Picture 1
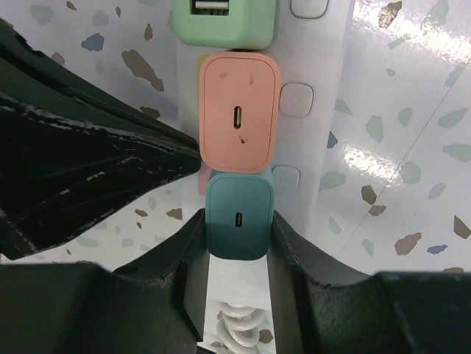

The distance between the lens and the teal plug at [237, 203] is 11.6 cm.
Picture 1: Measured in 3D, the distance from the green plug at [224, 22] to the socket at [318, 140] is 7.5 cm.
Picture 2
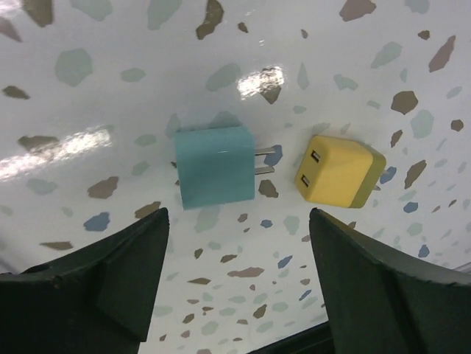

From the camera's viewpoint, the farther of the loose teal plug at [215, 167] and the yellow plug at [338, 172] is the yellow plug.
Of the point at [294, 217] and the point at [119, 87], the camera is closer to the point at [119, 87].
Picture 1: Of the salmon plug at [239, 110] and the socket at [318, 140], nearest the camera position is the salmon plug.
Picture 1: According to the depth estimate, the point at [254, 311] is 23.5 cm from the camera.
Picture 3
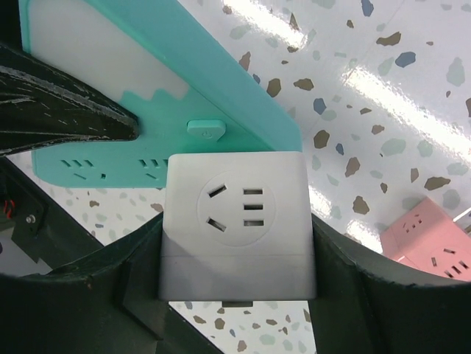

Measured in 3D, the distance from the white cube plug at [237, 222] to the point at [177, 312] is 35.7 cm.
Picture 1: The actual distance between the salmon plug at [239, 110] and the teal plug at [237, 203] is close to 3.6 cm.
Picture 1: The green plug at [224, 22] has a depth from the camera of 8.5 cm.
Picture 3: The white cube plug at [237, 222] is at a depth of 10.9 cm.
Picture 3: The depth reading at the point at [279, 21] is 27.9 cm.
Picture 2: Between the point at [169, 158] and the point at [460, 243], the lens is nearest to the point at [169, 158].
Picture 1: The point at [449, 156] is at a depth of 16.3 cm.
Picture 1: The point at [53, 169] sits 10.6 cm from the camera.
